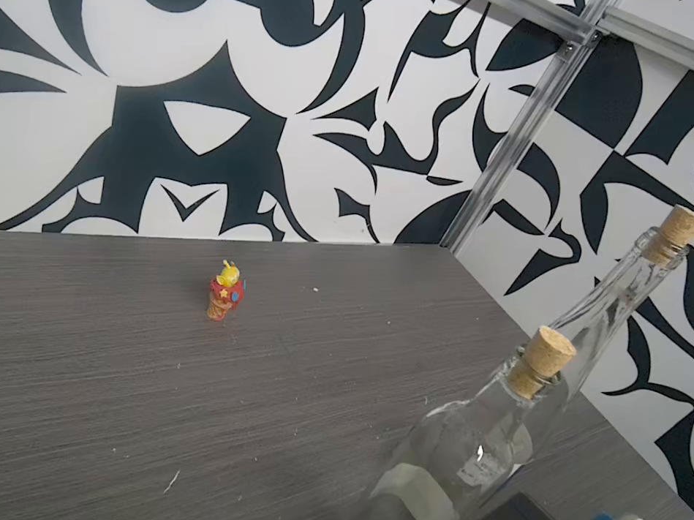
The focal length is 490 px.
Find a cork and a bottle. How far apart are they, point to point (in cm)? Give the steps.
Cork: pixel (549, 351), depth ≈ 26.7 cm
Bottle: pixel (472, 439), depth ≈ 30.0 cm
Offset across the image ≈ 6.2 cm
Depth offset = 30.0 − 26.7 = 3.3 cm
Straight-line distance = √(offset across the image² + depth offset²) = √(6.2² + 3.3²) = 7.0 cm
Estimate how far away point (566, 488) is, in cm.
59.9
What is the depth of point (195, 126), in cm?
62.8
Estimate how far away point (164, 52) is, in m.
0.556
